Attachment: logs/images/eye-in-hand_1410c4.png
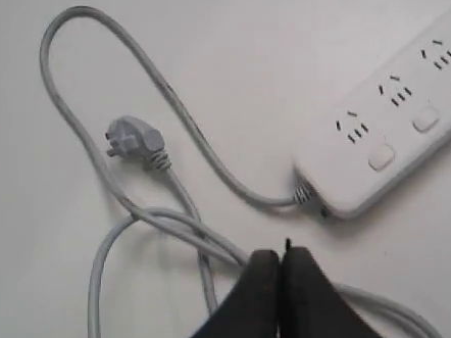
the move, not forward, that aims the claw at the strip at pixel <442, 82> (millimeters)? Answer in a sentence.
You'd go 119 mm right and 4 mm up.
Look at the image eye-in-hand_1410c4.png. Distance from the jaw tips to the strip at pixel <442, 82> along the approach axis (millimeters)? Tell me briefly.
Something like 267 mm.
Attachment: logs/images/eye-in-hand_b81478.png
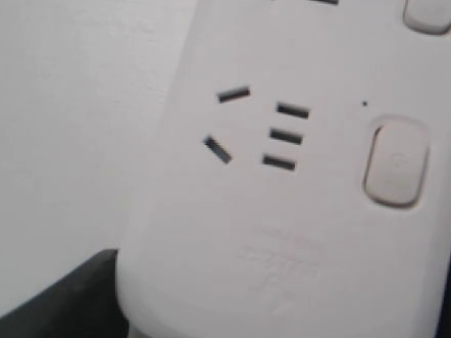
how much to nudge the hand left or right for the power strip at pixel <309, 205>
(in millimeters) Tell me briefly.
About 5 mm right.
